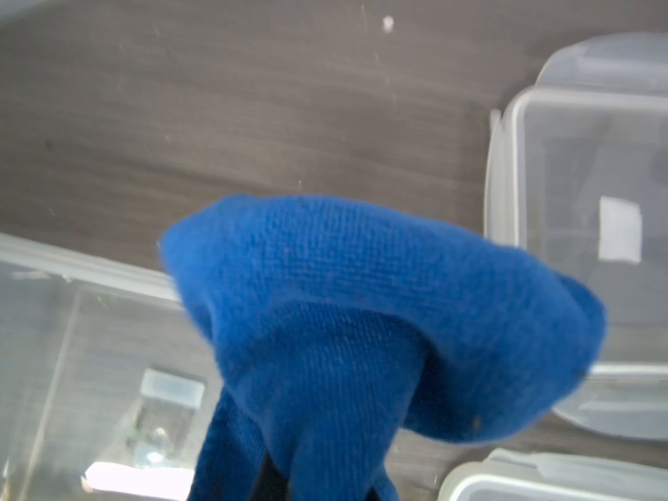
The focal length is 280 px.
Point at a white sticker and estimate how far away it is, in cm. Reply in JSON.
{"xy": [621, 234], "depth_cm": 18.6}
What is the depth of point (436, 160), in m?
0.187
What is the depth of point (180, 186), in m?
0.179
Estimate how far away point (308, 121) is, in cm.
18.6
